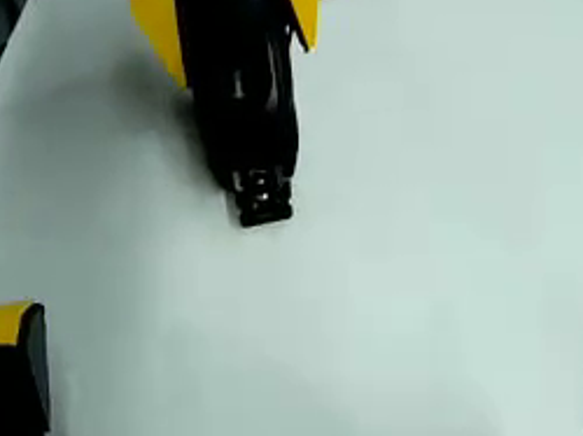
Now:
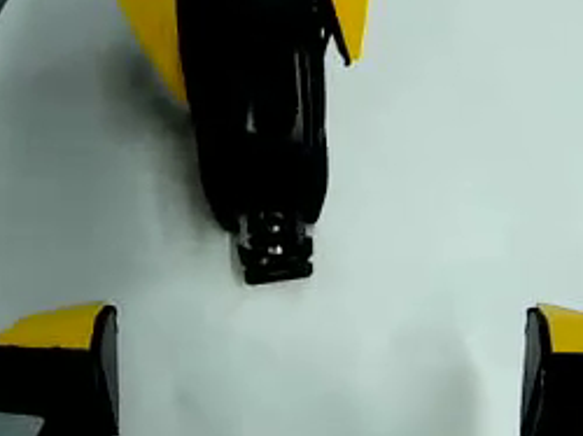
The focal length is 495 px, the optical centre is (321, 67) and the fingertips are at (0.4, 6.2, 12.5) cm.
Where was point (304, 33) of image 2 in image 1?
[273, 28]
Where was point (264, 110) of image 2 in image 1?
[247, 78]
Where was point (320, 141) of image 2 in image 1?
[290, 107]
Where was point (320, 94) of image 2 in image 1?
[288, 74]
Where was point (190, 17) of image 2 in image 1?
[186, 23]
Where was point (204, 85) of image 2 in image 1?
[206, 69]
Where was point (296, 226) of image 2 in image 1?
[277, 176]
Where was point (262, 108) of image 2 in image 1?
[245, 76]
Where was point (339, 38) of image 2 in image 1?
[299, 32]
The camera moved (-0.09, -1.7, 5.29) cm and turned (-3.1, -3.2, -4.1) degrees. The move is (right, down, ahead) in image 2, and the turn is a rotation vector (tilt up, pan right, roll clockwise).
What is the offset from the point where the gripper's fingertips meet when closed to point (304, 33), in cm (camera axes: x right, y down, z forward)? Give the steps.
Same point in image 1: (273, 28)
Lens distortion: small
With the camera's turn undone = (273, 28) rotated by (3.1, 3.2, 4.1) degrees = (304, -1)
Disparity in y = -1 - 33 = -34 px
Pixels from centre = -1 - 67 = -68 px
Depth = (focal length × move down - pixels from centre × move ahead) / disparity = (495 × (-1.7) - (-68) × 5.29) / (-34) = (-841.5 - (-359.72)) / (-34) = -481.78 / (-34) = 14.2 cm
Right of the camera = (x - centre x) × depth / focal length = (304 - 321) × 14.2 / 495 = -0.5 cm
Down from the camera = (y - centre y) × depth / focal length = (33 - 67) × 14.2 / 495 = -1.0 cm
Offset = (right, down, depth) - fingertips = (-0.5, -1.0, 14.2) - (0.4, 6.2, 12.5) = (-0.9, -7.2, 1.7) cm
Would the fingertips close on that exact spot? no
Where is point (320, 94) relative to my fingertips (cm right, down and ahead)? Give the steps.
Same point in image 1: (288, 74)
Lens distortion: small
With the camera's turn undone = (288, 74) rotated by (3.1, 3.2, 4.1) degrees = (316, 46)
Disparity in y = 46 - 94 = -48 px
Pixels from centre = 46 - 67 = -21 px
Depth = (focal length × move down - pixels from centre × move ahead) / disparity = (495 × (-1.7) - (-21) × 5.29) / (-48) = (-841.5 - (-111.09)) / (-48) = -730.41 / (-48) = 15.2 cm
Right of the camera = (x - centre x) × depth / focal length = (320 - 321) × 15.2 / 495 = 0.0 cm
Down from the camera = (y - centre y) × depth / focal length = (94 - 67) × 15.2 / 495 = 0.8 cm
Offset = (right, down, depth) - fingertips = (0.0, 0.8, 15.2) - (0.4, 6.2, 12.5) = (-0.4, -5.4, 2.7) cm
Would the fingertips close on that exact spot? no
